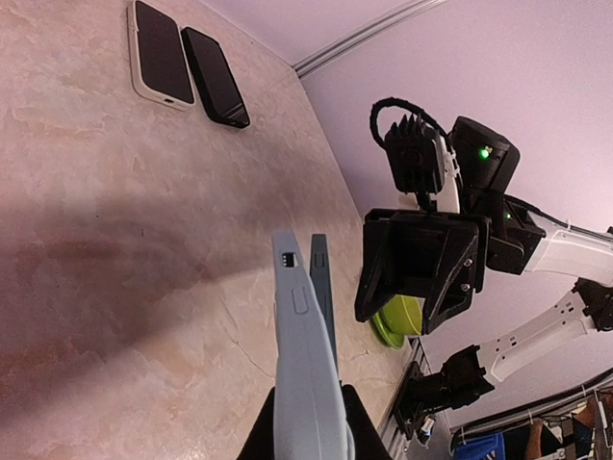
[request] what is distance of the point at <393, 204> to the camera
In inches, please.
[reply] 30.2 in
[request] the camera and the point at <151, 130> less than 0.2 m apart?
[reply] No
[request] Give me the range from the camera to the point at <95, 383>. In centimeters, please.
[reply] 14.8 cm
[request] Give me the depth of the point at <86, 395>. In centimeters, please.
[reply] 14.0 cm
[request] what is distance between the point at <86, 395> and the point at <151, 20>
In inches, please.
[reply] 14.3 in
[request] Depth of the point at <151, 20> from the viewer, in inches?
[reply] 11.9 in
